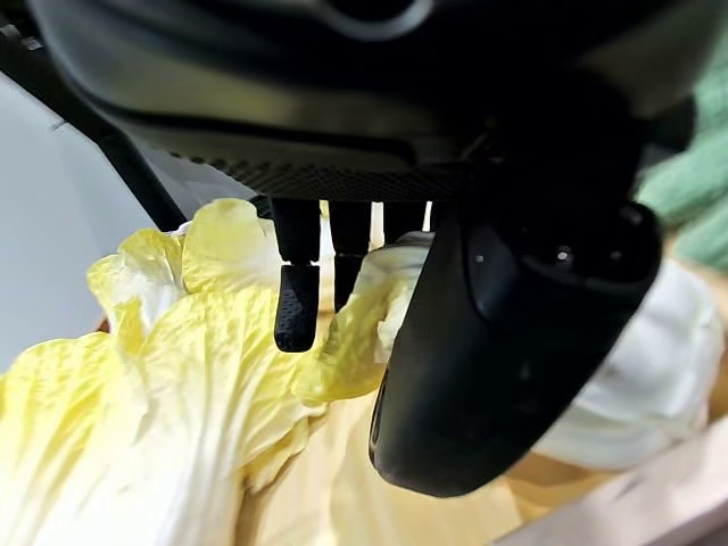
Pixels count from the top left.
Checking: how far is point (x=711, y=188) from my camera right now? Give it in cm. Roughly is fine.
19 centimetres

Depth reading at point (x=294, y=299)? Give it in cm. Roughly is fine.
13 centimetres

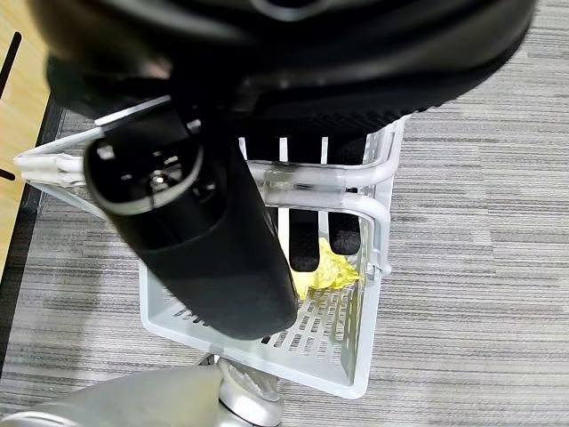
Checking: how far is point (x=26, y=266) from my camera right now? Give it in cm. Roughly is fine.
65 centimetres

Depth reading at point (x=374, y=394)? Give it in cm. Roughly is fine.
55 centimetres

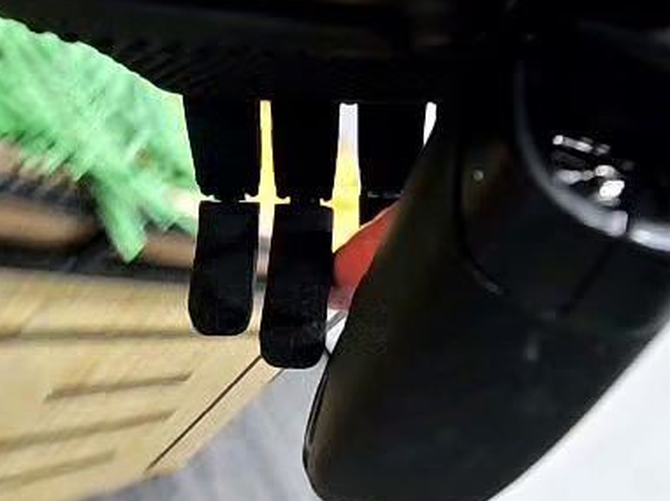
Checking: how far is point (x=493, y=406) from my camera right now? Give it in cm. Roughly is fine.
7 centimetres

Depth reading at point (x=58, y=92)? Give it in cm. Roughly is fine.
34 centimetres

